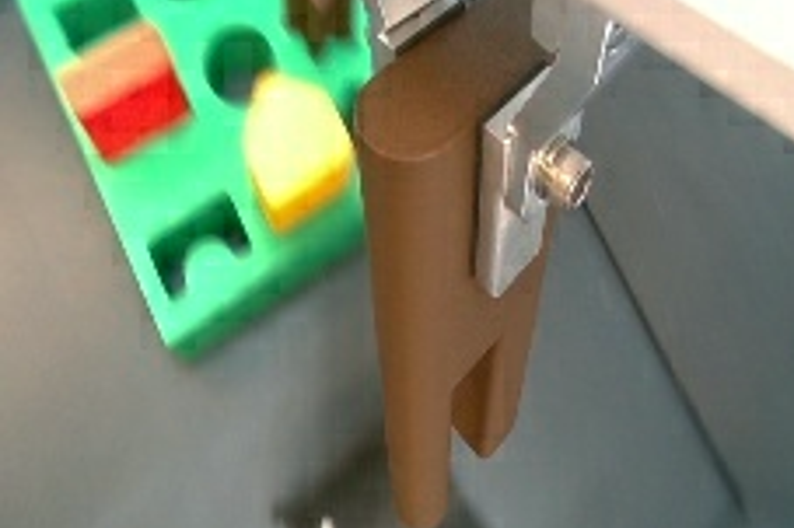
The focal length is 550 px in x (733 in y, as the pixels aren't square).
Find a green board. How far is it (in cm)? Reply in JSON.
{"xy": [204, 253], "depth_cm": 37.6}
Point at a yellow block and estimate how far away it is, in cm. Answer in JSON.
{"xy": [295, 145], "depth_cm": 34.9}
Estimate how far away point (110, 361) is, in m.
0.397
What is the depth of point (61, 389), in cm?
38.7
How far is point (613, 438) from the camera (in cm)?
46.4
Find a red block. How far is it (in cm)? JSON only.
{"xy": [127, 89], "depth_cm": 33.6}
